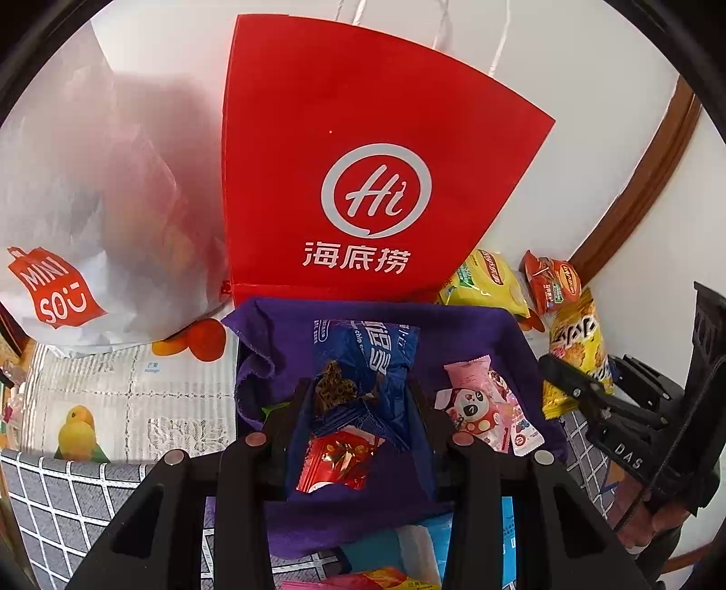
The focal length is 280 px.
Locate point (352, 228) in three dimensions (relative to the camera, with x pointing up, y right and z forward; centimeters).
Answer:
(6.8, -0.4, 21.5)

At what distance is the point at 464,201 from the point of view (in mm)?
204

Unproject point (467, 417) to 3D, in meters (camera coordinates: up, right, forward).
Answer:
(-0.087, 0.093, 0.214)

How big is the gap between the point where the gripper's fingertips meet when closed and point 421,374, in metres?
0.168

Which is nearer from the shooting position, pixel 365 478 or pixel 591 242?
pixel 365 478

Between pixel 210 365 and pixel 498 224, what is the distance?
439 millimetres

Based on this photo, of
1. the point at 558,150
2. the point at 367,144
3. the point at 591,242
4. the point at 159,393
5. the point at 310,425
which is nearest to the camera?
the point at 310,425

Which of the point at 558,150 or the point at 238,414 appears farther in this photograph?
the point at 558,150

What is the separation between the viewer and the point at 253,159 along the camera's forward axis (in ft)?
0.489

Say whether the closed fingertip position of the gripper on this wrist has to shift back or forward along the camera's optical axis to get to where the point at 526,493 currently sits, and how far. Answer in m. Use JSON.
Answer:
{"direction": "back", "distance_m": 0.075}

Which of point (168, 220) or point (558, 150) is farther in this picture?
point (558, 150)

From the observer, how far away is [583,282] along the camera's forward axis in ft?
1.658

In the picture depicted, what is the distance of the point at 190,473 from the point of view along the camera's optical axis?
0.060 metres

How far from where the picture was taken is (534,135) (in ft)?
0.484

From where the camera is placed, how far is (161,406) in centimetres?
19.3

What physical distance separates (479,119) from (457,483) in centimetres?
20.3

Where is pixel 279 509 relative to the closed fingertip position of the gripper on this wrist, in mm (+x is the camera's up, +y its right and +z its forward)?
(-106, -56, 30)

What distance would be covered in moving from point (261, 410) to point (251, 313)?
88mm

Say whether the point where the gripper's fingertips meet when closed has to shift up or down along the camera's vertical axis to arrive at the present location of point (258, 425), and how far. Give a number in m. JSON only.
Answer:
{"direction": "down", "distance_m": 0.042}

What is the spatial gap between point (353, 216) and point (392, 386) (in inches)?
5.60

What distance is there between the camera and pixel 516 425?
0.812 feet

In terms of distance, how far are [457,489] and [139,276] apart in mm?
224

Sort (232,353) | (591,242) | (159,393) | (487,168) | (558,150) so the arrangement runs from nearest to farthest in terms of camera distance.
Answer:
1. (487,168)
2. (159,393)
3. (232,353)
4. (558,150)
5. (591,242)

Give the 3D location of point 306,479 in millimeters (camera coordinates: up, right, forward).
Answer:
(-108, -34, 159)

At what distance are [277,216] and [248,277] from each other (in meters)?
0.072

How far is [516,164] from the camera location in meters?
0.172

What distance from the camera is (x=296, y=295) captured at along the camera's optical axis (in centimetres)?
26.3
